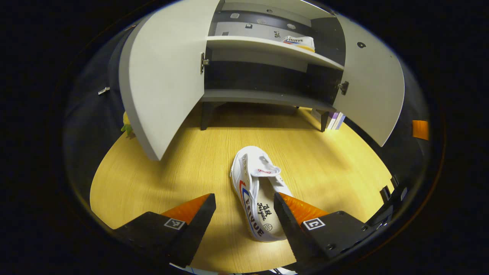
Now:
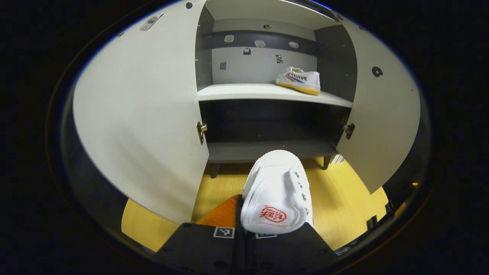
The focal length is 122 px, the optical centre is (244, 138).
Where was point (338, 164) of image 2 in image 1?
[334, 131]
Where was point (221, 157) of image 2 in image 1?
[216, 95]
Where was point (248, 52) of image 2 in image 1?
[250, 26]
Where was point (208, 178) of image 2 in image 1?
[197, 130]
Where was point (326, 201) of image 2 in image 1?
[333, 161]
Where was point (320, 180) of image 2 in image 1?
[320, 140]
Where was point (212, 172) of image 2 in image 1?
[202, 121]
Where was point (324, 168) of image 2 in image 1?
[322, 130]
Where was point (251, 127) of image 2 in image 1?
[246, 85]
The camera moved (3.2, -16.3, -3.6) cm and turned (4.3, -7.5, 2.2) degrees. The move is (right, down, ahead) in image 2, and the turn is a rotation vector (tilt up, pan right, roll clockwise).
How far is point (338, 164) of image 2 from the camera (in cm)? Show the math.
Match in image 1: (334, 131)
Lens distortion: too large to triangulate
Estimated depth ≈ 43.7 cm
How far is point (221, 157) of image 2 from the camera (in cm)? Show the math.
Match in image 1: (216, 95)
Lens distortion: too large to triangulate
Estimated depth ≈ 34.8 cm
